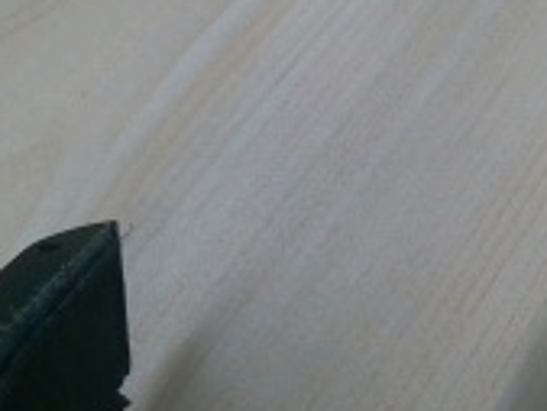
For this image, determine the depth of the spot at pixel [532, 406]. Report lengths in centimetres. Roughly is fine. about 11 centimetres
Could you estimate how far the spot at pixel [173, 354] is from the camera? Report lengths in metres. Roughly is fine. about 0.12 metres
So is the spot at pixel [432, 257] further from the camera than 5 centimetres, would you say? yes
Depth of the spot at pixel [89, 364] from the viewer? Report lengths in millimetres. about 86 millimetres
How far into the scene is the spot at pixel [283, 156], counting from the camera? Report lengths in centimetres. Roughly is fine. about 13 centimetres
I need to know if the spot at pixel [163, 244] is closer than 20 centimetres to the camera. yes
